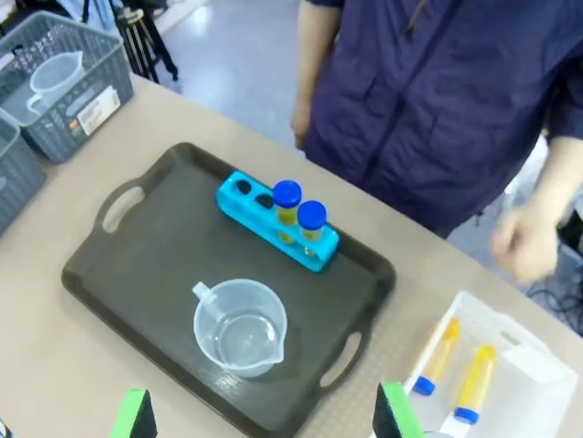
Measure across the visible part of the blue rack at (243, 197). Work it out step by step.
Real size ≈ 17.4 cm
Edges: (222, 183), (331, 255)
Apparent size = √((331 - 222)² + (255 - 183)²) = 131 px
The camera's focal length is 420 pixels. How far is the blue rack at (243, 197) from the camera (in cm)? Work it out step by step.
Distance = focal length · real size / apparent size = 420 · 17.4 / 131 = 55.8 cm
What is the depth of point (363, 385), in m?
0.506
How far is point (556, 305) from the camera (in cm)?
138.3
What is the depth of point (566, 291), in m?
1.395
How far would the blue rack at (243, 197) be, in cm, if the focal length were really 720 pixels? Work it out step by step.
Distance = focal length · real size / apparent size = 720 · 17.4 / 131 = 95.6 cm
